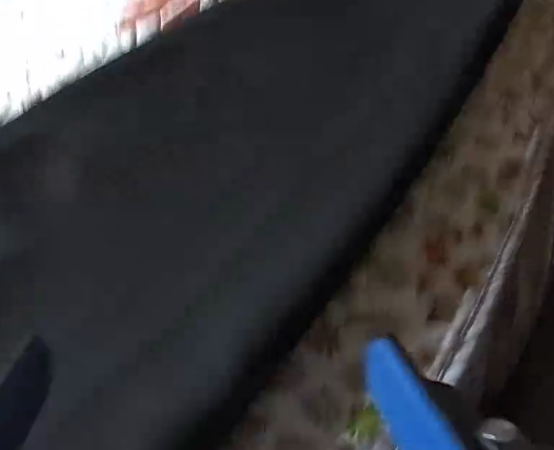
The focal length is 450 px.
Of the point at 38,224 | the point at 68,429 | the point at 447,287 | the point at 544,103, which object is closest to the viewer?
the point at 68,429

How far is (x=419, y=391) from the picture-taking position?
89 millimetres

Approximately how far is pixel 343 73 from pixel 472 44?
0.076m

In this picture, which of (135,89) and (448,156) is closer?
(448,156)

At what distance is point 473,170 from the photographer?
0.171 metres

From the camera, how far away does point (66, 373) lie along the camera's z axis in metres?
0.131

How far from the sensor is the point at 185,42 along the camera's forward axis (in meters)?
0.237

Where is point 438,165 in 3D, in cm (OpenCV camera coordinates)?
(6.7, -2.4, 17.2)

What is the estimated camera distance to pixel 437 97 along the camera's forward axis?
184 mm

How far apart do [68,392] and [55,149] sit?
0.125m

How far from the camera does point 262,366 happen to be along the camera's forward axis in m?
0.131

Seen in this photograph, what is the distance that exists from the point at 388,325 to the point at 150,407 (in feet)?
0.264

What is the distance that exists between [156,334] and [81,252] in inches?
1.99

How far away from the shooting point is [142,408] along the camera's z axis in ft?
0.401

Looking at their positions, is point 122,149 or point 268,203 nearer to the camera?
point 268,203

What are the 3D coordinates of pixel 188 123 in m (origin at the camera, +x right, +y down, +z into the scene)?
(-0.040, -0.046, 0.196)

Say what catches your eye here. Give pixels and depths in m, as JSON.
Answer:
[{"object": "floral quilt", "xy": [63, 26], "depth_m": 0.299}]

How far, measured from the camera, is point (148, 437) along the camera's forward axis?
117 mm
